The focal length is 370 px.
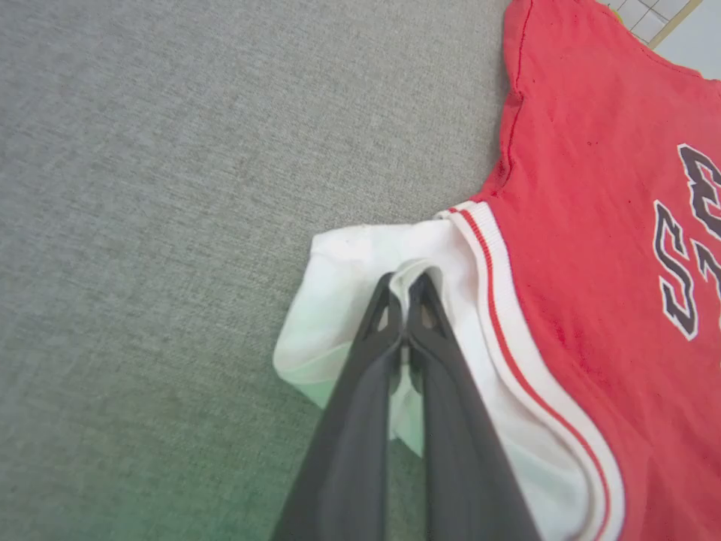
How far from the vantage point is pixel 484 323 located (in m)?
0.12

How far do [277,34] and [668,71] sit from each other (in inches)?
12.74

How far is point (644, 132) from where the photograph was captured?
0.21m

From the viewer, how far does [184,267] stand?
110mm

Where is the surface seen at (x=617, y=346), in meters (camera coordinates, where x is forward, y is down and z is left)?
(0.128, 0.028, -0.096)

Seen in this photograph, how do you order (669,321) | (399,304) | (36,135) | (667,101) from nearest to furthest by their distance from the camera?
(399,304)
(36,135)
(669,321)
(667,101)

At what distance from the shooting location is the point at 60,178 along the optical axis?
0.11 m

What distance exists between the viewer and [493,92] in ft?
0.58

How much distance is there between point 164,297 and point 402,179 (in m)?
0.09

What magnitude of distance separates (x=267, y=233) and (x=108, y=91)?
7.3 cm

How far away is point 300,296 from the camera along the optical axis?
11.2 centimetres

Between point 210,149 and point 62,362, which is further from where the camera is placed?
point 210,149

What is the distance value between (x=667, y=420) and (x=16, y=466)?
0.20 m

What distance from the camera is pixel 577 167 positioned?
167 mm

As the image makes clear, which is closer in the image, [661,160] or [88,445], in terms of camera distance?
[88,445]

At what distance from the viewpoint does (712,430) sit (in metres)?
0.13

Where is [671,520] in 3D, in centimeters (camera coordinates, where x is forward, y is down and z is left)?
(10.8, 8.1, -10.0)

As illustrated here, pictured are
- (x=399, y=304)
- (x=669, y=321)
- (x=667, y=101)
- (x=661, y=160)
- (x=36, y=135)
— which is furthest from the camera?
(x=667, y=101)

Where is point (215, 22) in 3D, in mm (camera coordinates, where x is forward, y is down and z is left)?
(148, -102, 60)

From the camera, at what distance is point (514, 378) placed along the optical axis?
11.3 cm

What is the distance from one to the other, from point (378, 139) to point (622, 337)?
12.3 cm

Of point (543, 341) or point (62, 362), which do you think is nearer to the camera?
point (62, 362)

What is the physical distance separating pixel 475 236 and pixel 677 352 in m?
0.10
